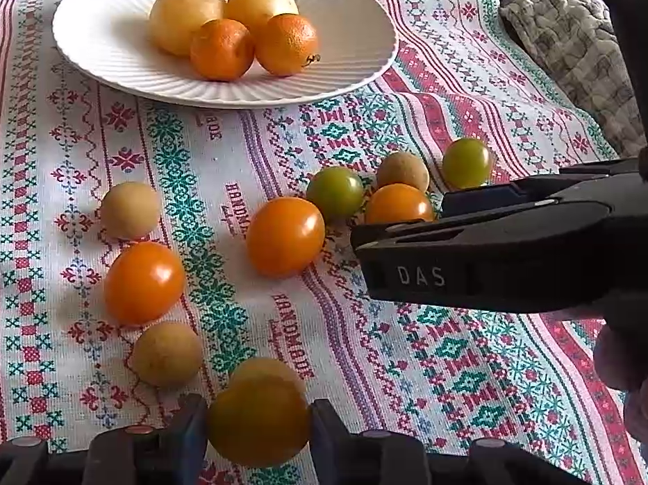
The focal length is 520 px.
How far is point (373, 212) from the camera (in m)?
0.237
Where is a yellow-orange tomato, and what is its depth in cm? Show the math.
Position in the image: (259, 420)
Edge pixels: (258, 375), (258, 467)
Apparent span = 467 - 375 = 92 px
Real span ≈ 2.7 cm
Depth = focal length · real span / apparent span = 520 · 2.7 / 92 = 15.3 cm
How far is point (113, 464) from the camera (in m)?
0.088
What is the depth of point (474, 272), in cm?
13.0
